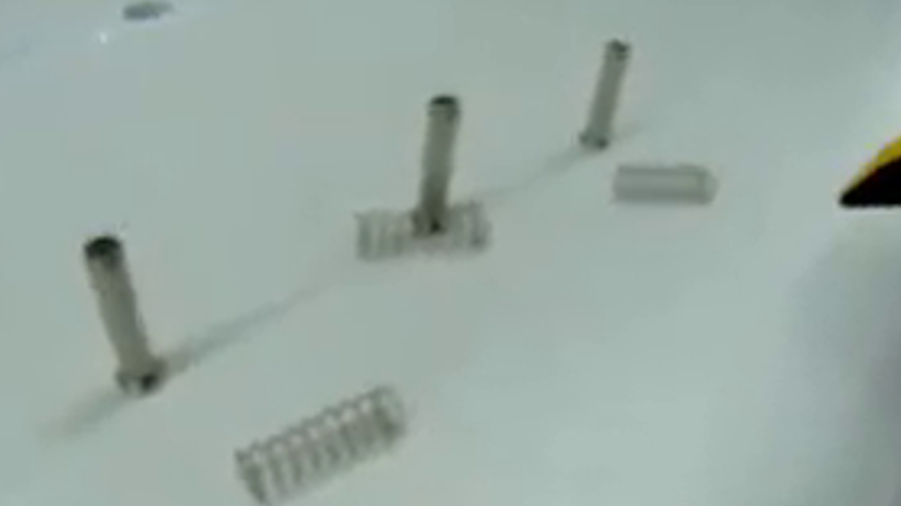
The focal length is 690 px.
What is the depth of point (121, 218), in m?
0.274
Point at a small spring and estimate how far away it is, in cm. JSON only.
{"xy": [358, 429], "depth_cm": 21.3}
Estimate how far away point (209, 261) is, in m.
0.260
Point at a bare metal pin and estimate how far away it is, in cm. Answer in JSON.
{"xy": [140, 371], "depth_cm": 21.0}
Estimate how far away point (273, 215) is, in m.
0.281
